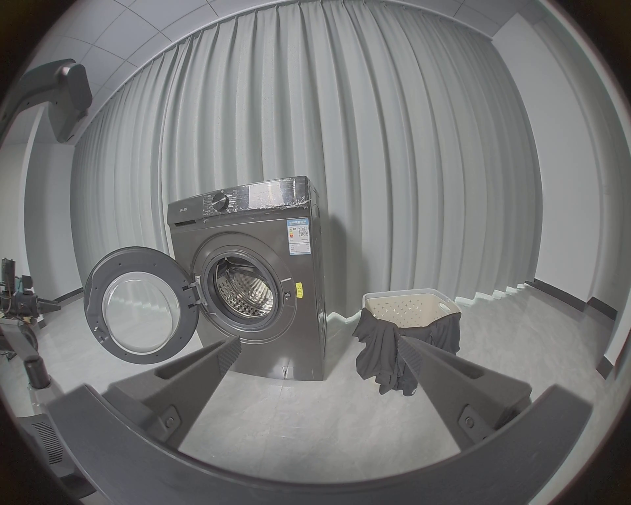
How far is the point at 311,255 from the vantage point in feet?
1.745

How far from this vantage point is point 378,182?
964 millimetres

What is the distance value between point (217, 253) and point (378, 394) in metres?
0.857

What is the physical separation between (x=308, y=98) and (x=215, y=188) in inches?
34.70

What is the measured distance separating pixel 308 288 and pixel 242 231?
287mm

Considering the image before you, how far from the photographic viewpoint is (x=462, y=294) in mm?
1104

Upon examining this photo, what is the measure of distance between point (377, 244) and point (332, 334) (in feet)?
2.092

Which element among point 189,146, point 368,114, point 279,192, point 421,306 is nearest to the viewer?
point 279,192

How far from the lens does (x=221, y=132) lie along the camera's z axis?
0.933 meters

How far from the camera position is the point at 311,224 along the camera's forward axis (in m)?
0.517

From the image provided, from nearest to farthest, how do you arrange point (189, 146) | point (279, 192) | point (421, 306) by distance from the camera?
point (279, 192)
point (421, 306)
point (189, 146)

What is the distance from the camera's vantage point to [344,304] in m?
1.120

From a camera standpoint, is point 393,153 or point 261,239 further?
point 393,153

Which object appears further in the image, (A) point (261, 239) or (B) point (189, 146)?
(B) point (189, 146)

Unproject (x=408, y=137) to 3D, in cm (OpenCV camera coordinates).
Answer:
(58.3, -72.5, 87.5)

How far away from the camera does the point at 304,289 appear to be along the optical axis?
55.7 centimetres

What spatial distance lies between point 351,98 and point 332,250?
3.499ft

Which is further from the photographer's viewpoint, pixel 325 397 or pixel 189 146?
pixel 189 146

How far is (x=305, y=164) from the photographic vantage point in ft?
3.137

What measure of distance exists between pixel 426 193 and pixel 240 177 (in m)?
1.242

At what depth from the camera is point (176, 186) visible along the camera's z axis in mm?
1055

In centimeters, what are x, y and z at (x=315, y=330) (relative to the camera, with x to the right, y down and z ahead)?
(-0.4, 28.5, 58.8)

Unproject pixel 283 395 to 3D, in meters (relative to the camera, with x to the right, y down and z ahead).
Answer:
(-0.140, 0.619, 0.600)
